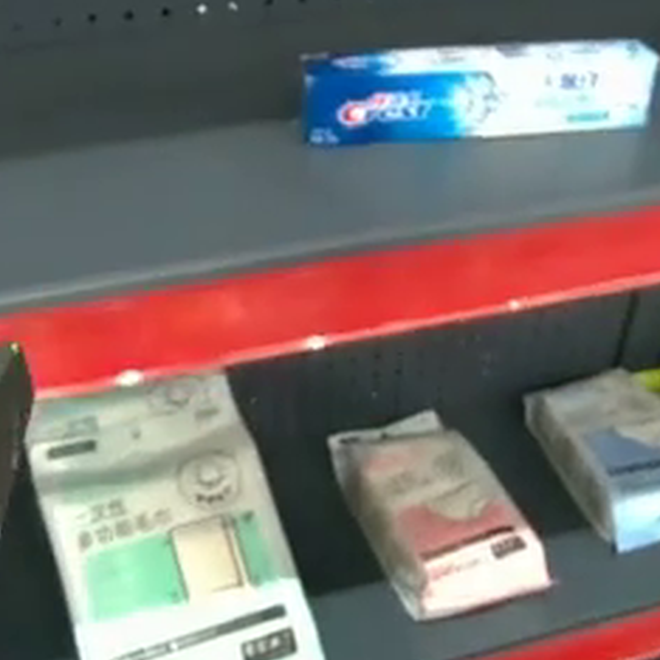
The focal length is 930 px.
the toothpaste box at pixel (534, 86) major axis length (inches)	7.9
